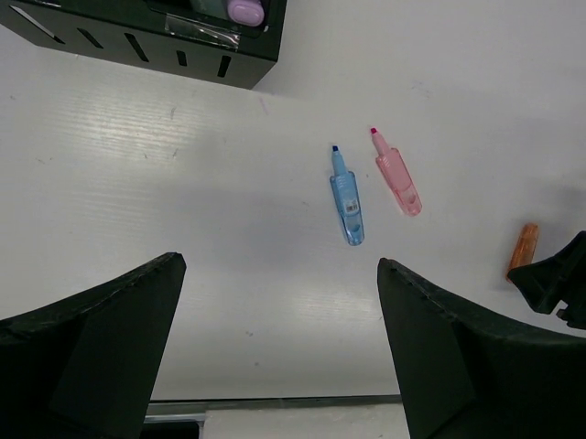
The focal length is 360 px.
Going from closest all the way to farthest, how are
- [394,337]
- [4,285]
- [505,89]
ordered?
[394,337] < [4,285] < [505,89]

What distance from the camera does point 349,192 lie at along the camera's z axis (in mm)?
390

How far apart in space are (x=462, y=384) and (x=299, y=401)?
41.3 centimetres

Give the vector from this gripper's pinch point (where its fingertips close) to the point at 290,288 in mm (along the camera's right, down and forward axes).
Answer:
(3, 58, 260)

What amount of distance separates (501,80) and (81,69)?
1.482 ft

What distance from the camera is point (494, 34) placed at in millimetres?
411

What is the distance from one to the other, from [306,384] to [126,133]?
1.139 ft

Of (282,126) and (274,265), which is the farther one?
(274,265)

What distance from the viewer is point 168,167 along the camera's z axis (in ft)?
1.153

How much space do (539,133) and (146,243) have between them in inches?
19.31

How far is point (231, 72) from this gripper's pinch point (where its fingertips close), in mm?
205

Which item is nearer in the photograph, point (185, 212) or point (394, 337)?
point (394, 337)

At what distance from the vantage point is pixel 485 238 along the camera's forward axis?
46.4cm

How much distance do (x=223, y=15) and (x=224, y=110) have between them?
5.08 inches

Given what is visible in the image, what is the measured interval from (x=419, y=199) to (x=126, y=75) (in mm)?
335

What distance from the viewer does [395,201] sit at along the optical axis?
16.55 inches

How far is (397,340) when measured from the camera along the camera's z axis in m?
0.119

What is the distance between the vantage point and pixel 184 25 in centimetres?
21.7

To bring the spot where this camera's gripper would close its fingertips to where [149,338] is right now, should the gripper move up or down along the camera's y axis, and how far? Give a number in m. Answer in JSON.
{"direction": "down", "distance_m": 0.022}

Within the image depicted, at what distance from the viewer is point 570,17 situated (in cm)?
43.1

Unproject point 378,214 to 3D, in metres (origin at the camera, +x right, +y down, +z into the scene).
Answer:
(0.099, -0.010, 0.418)

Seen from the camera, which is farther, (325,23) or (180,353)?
(180,353)

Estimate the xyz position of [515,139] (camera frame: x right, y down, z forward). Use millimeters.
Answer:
(278, -104, 446)

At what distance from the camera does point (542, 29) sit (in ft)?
1.395

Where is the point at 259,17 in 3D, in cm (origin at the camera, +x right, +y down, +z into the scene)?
(-2.1, -13.1, 22.8)

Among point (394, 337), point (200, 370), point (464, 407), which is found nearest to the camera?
point (464, 407)

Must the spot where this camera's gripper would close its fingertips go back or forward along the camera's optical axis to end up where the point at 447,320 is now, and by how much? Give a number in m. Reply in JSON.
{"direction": "back", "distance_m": 0.068}
